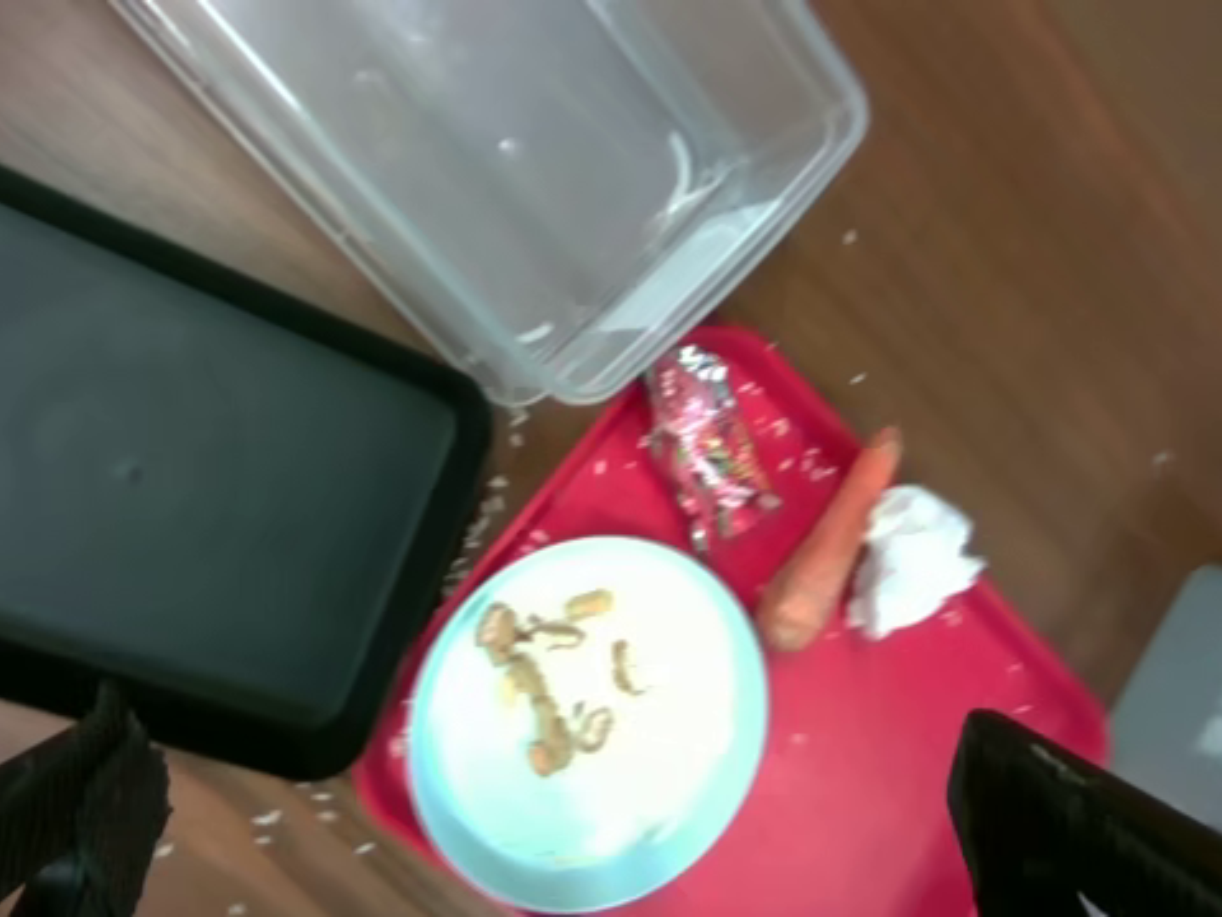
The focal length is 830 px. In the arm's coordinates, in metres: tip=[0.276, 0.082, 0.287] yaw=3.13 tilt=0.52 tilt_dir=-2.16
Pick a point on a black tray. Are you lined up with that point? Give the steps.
Black tray: pixel (110, 472)
Spot straight below the gripper: (358, 518)
Offset right in the image ≈ -0.103 m
Offset up in the image ≈ 0.022 m
Image right, in the arm's axes = (cos(yaw), sin(yaw)) = (cos(3.13), sin(3.13)) = (-1.000, 0.012)
Image up, in the arm's axes = (-sin(yaw), cos(yaw)) = (-0.012, -1.000)
Move = offset right × image right + offset up × image up = -0.103 × (-1.000, 0.012) + 0.022 × (-0.012, -1.000) = (0.103, -0.023) m
Goal = tip + move = (0.276, 0.082) + (0.103, -0.023) = (0.379, 0.059) m
Distance to move = √(0.103² + (-0.023)²) = 0.106 m
Lined up (within 0.02 m)? 0.106 ≥ 0.02, so no
